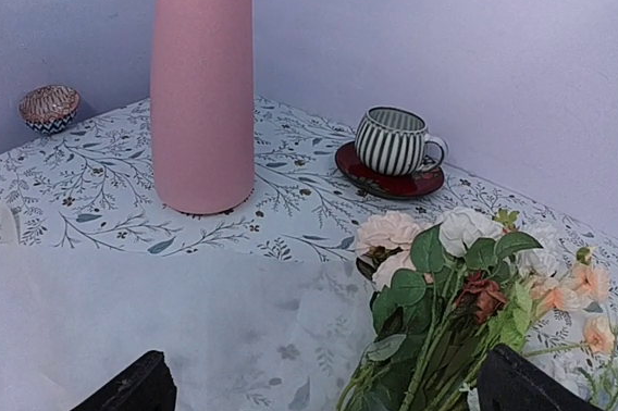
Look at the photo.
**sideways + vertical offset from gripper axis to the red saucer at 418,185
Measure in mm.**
right: 130 millimetres; down: 121 millimetres

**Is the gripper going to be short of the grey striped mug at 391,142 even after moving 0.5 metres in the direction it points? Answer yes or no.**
no

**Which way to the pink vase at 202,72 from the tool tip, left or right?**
left

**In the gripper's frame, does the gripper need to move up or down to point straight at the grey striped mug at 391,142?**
down

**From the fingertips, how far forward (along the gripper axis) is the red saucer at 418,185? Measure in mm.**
376 millimetres

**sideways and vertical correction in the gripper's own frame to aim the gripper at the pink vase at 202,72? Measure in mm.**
left: 109 millimetres; up: 45 millimetres

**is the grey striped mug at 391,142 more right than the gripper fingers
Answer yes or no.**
yes

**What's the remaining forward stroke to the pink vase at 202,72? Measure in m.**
0.27 metres

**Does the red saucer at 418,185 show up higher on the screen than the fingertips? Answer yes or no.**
yes

